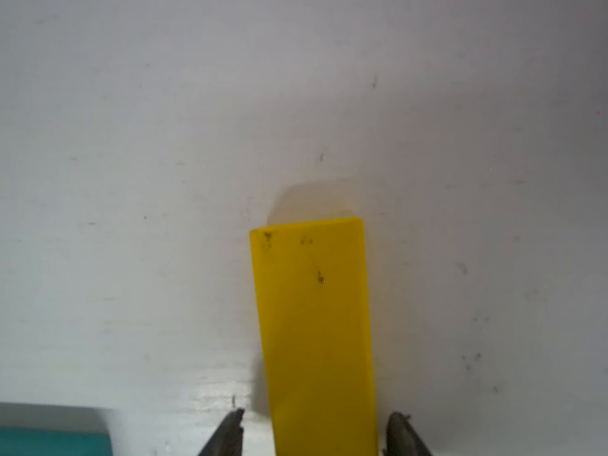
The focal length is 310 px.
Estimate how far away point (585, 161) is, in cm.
8.1
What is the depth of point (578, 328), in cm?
8.8
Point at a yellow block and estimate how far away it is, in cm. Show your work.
Location: (311, 280)
Endpoints: (267, 382), (372, 374)
Span in pixels = sqrt((372 - 267)^2 + (382 - 374)^2) = 105 px
True span: about 2.7 cm
Depth = focal length * true span / span in pixels = 310 * 2.7 / 105 = 8.0 cm
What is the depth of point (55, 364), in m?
0.109
